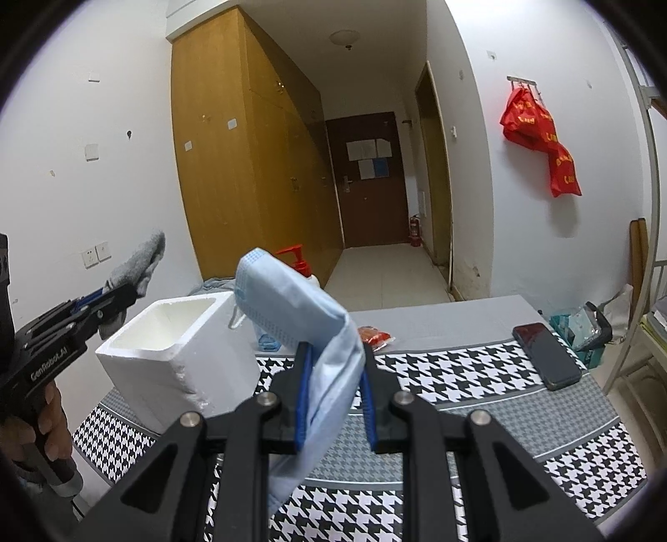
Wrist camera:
Query: From this vantage point, how far off is the point at (460, 321)?
Result: 0.466 m
Query: From this vantage point, how far off is the point at (189, 287)?
Result: 1.514 m
Query: Can you estimate how far the point at (155, 358) is from the point at (412, 240)?
Result: 3.683 m
